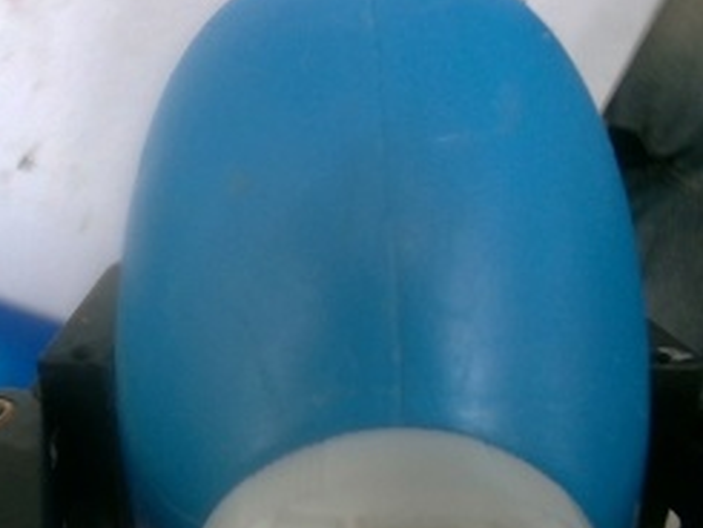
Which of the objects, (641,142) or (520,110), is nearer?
(520,110)

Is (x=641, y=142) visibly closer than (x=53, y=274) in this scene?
No

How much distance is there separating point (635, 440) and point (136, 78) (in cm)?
27.8

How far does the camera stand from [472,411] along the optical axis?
65 mm

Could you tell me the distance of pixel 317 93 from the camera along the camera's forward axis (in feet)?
0.244

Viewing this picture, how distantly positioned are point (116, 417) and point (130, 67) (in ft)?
0.835

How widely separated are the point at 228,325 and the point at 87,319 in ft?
0.095

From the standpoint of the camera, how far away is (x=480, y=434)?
0.065 metres

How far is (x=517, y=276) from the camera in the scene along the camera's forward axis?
7.0cm

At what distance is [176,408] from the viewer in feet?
0.222

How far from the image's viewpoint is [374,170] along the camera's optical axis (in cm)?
7.0

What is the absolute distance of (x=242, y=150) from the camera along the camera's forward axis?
0.073 meters

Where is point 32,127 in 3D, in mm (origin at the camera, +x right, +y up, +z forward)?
(-158, 68, 295)

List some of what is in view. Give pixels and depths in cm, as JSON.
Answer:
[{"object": "bottle", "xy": [374, 219], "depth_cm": 6.9}]

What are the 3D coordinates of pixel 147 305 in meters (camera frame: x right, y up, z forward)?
(-0.024, -0.005, 0.072)

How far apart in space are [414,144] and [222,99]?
0.025 meters

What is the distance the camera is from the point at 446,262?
0.224 feet

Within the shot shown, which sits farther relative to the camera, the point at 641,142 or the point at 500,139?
the point at 641,142
